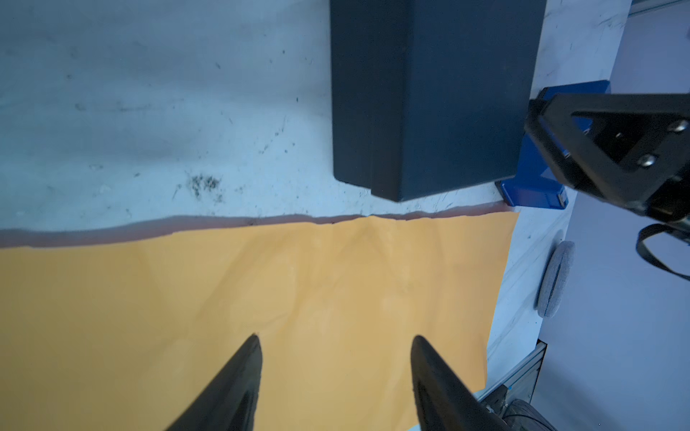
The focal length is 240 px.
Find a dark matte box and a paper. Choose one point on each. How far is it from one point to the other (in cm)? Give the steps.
Dark matte box: at (432, 63), depth ≈ 12.3 cm
Paper: at (125, 322), depth ≈ 14.4 cm
Offset in the image plane ≈ 21.8 cm
Depth offset = 14.4 − 12.3 = 2.1 cm
Distance = √(offset in the image plane² + depth offset²) = √(21.8² + 2.1²) = 21.9 cm
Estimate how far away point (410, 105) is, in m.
0.122
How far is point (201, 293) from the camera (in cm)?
16.3
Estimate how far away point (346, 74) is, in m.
0.158
